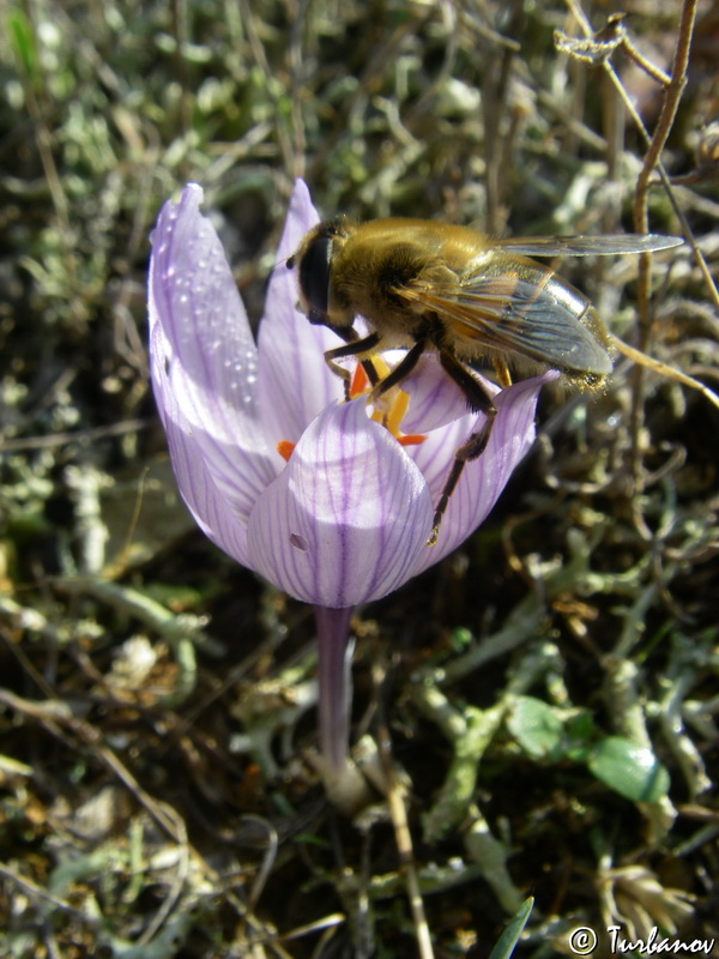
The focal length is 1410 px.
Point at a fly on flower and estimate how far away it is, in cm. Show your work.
Position in the image: (457, 307)
Endpoints: (288, 264), (608, 336)
Span in the image = √((608 - 288)² + (336 - 264)²) = 328 px
True span ≈ 1.3 cm
Depth = focal length × true span / span in the image = 1410 × 1.3 / 328 = 5.6 cm
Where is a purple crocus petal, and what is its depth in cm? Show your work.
Position in the image: (206, 351)
Endpoints: (170, 203), (245, 517)
Span in the image = √((245 - 170)² + (517 - 203)²) = 323 px
True span ≈ 1.5 cm
Depth = focal length × true span / span in the image = 1410 × 1.5 / 323 = 6.5 cm
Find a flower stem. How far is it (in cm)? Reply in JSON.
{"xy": [334, 683], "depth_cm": 6.5}
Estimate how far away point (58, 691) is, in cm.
7.5
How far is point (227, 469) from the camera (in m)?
0.065
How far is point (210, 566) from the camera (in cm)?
8.2
